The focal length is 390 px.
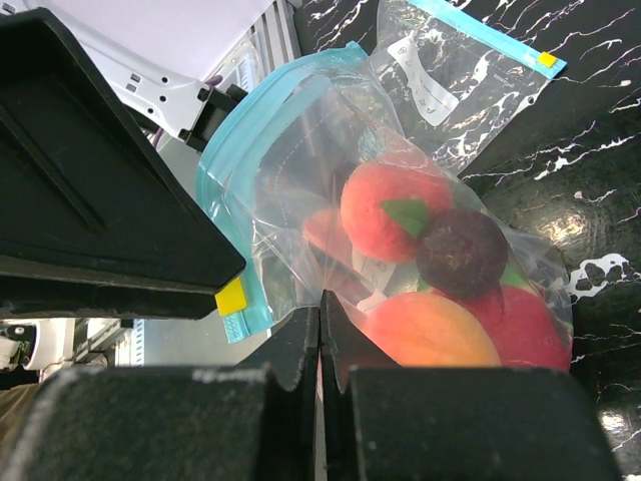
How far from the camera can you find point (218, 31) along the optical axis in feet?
2.264

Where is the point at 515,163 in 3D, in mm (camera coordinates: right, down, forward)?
(165, -70, 337)

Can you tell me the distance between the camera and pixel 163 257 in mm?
107

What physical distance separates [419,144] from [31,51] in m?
0.357

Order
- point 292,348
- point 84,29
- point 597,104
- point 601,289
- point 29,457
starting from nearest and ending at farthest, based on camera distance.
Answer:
point 29,457 → point 292,348 → point 601,289 → point 597,104 → point 84,29

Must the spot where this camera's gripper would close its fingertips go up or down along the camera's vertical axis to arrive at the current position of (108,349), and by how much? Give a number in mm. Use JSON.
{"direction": "down", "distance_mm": 205}

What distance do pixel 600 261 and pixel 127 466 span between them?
33.1 cm

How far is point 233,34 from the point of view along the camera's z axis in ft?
2.300

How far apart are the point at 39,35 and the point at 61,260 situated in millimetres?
58

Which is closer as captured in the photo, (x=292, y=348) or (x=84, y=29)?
(x=292, y=348)

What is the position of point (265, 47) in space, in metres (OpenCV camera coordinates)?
(-0.097, -0.326, 0.645)

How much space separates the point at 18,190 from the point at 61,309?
0.047 m

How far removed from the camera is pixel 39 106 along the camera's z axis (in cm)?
10.0

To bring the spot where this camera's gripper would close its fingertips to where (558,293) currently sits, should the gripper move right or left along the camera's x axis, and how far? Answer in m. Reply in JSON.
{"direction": "right", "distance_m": 0.175}

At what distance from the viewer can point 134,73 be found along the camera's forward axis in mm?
384

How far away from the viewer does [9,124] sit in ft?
0.299

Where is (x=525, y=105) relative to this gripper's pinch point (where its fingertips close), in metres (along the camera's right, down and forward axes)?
(0.178, -0.141, 0.191)

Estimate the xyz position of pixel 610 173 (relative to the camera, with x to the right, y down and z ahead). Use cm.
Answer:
(21.2, -5.3, 28.8)

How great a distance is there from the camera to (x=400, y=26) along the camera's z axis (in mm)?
451

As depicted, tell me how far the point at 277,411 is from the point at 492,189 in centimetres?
34.4

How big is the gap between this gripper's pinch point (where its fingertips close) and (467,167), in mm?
270

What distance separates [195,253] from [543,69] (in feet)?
1.157

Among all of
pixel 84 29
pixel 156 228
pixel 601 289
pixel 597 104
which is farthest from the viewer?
pixel 84 29

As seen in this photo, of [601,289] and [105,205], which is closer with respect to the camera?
[105,205]

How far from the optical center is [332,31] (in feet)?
1.777

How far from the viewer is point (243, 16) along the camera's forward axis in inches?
26.54

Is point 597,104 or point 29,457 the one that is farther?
point 597,104
